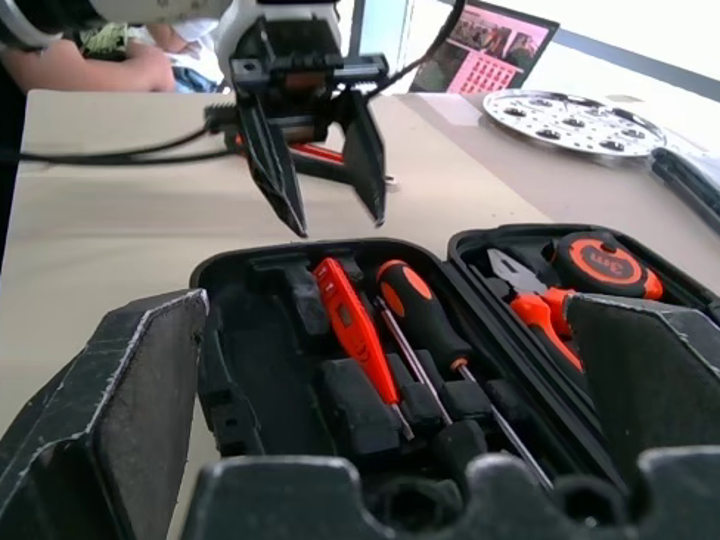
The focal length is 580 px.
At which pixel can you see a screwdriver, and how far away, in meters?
(428, 322), 0.298 meters

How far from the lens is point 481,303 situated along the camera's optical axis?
12.39 inches

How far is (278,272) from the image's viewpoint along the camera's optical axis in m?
0.32

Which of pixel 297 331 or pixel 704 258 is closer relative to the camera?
pixel 297 331

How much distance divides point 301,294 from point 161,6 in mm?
171

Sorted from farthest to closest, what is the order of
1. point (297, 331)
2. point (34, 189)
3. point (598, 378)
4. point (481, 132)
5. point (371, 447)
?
point (481, 132)
point (34, 189)
point (297, 331)
point (371, 447)
point (598, 378)

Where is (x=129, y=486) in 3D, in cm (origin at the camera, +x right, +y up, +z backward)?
(-2.6, -2.4, -6.3)

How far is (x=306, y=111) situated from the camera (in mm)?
323

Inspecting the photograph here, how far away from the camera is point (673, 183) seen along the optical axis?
0.59m

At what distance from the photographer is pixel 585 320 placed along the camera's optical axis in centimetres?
9.8

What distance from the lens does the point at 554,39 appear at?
99.6 cm

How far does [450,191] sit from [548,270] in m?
0.17

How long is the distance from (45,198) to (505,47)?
795 mm

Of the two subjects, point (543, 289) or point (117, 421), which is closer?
point (117, 421)

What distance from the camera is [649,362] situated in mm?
77

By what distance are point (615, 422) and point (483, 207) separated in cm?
42.3

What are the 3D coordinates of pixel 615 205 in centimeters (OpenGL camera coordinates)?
(23.8, 6.0, -54.8)

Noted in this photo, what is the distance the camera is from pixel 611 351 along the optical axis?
0.291 feet
